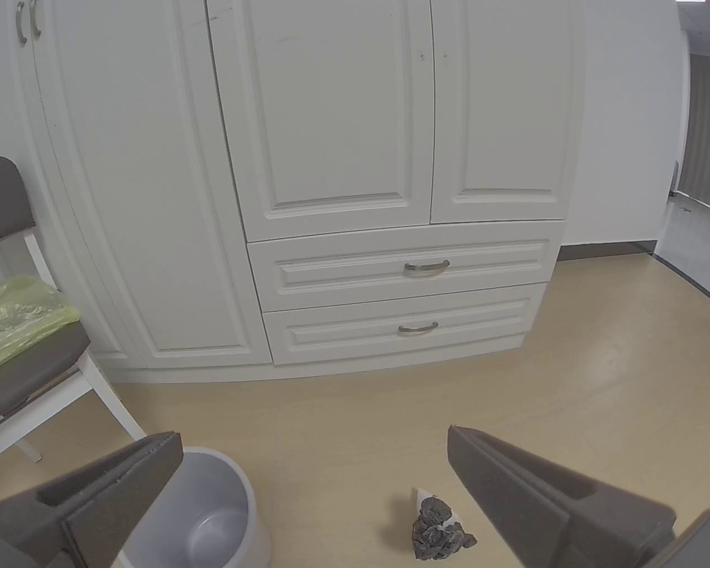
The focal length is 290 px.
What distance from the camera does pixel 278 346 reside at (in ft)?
2.418

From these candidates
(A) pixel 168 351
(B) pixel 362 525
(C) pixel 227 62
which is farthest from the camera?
(A) pixel 168 351

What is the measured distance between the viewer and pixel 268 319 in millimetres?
689

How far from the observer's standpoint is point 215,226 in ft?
1.794

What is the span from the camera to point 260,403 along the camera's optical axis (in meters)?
0.745

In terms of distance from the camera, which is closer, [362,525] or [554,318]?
[362,525]

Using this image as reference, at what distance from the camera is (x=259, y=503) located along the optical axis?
0.508m

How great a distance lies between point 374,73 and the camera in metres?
0.458

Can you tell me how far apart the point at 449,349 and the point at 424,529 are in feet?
1.767

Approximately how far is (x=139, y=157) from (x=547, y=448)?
3.716ft

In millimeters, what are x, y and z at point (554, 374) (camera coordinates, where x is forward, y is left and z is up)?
(815, -638, -276)

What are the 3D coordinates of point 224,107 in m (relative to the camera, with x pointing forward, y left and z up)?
(0.438, 0.224, 0.321)

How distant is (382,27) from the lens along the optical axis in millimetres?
417

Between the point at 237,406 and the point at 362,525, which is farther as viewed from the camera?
the point at 237,406

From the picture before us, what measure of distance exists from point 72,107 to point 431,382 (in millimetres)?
1108

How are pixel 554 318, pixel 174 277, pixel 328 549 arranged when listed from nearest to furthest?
1. pixel 328 549
2. pixel 174 277
3. pixel 554 318

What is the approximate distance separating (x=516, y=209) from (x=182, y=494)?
0.922m

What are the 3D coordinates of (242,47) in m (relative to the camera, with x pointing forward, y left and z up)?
(0.392, 0.178, 0.413)

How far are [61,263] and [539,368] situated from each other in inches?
55.34

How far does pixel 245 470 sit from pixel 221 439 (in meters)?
0.114

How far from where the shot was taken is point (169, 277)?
1.917 feet

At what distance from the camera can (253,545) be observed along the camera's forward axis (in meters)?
0.290

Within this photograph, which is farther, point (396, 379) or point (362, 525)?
point (396, 379)
